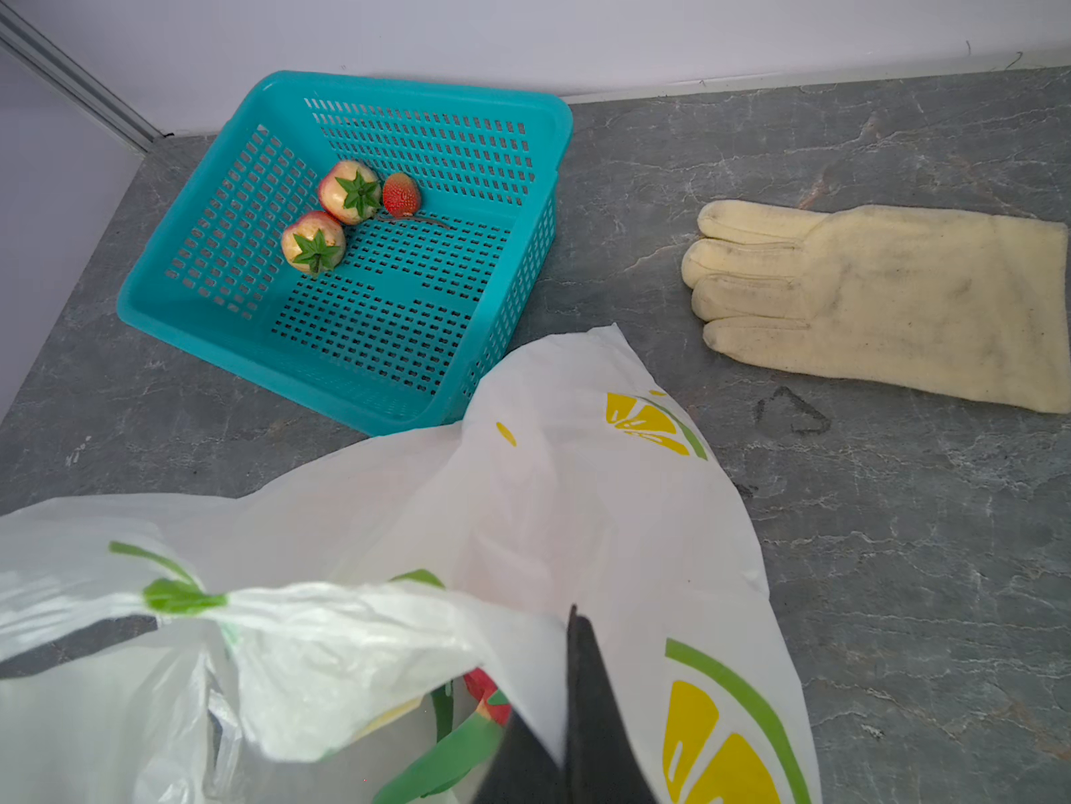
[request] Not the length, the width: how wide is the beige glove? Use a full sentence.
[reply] The real-world width of the beige glove is close to 13.0 cm.
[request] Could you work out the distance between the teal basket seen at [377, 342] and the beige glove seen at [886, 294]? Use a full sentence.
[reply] The distance separating the teal basket seen at [377, 342] and the beige glove seen at [886, 294] is roughly 42.4 cm.
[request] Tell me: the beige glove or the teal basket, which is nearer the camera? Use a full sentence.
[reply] Of the beige glove and the teal basket, the camera is closer to the beige glove.
